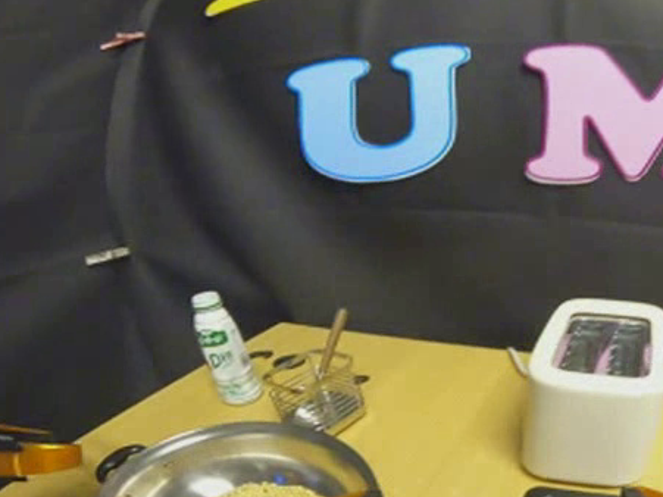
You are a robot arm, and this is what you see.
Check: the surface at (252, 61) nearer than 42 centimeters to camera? No
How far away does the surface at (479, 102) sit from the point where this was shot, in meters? ~0.681 meters
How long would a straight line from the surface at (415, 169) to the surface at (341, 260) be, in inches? ~10.1 inches
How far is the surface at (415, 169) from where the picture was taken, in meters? ~0.779 meters
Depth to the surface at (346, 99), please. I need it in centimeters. ~82.9 centimeters
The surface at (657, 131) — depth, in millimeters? ~512 millimeters
